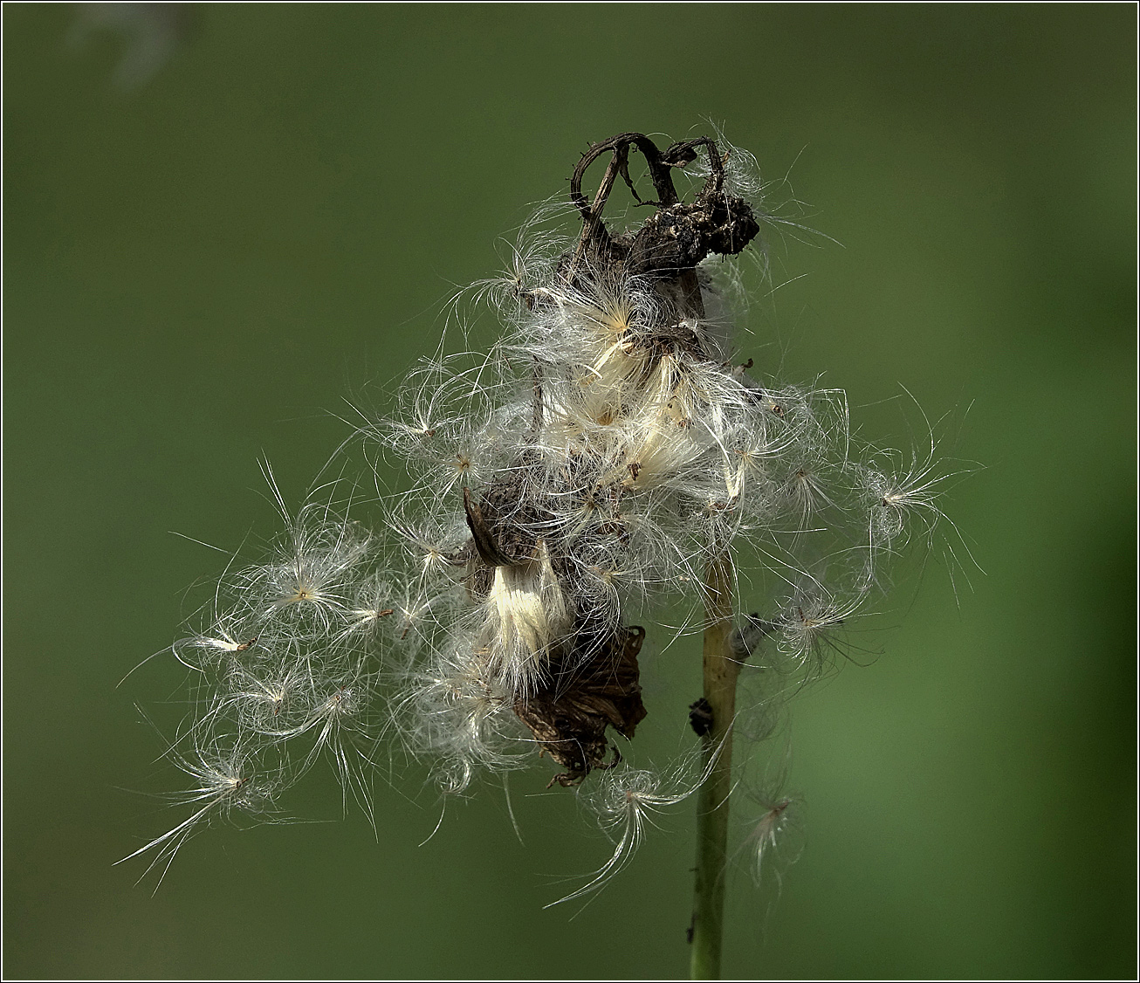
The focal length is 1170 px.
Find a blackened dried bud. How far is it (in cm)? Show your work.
Pixel: (587, 706)
Edge pixels: (551, 784), (642, 628)
Size in pixels = √((642 − 551)² + (784 − 628)²) = 181 px
Physical size ≈ 1.6 cm
Depth = focal length × physical size / size in pixels = 1170 × 1.6 / 181 = 10.3 cm
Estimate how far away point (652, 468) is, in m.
0.099
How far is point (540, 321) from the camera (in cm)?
10.4
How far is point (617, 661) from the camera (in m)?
0.103
